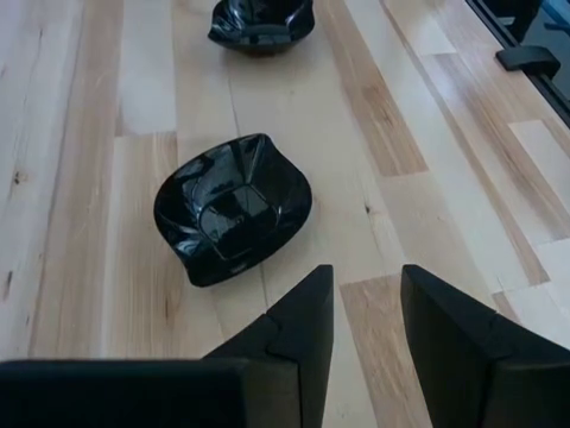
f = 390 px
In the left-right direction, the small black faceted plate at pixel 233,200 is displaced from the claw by 7 cm to the left.
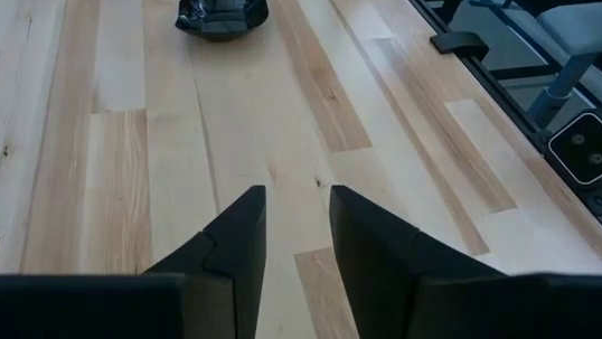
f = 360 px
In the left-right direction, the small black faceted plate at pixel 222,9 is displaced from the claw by 6 cm to the left.
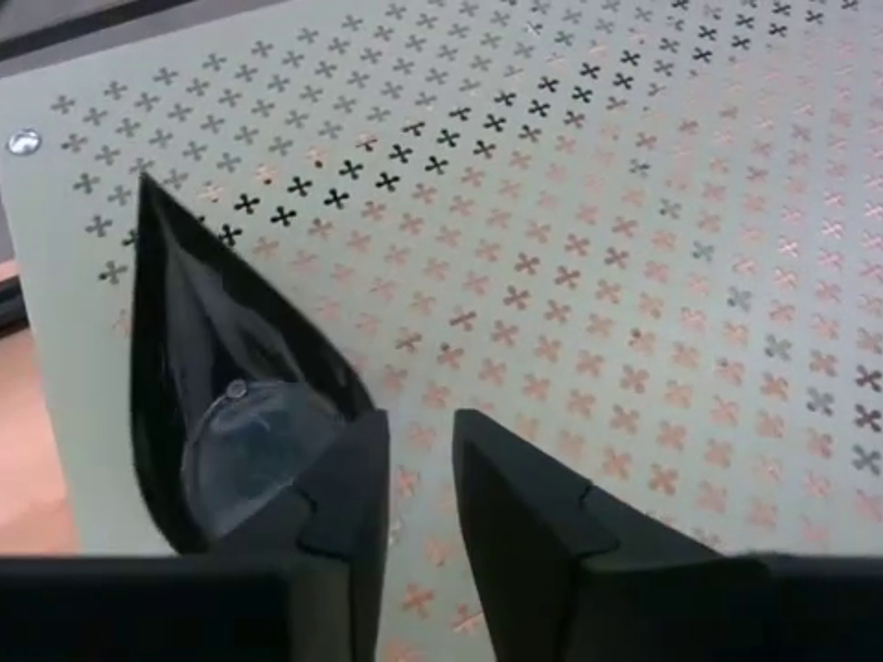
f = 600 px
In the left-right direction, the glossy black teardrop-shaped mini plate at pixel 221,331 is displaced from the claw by 5 cm to the left.
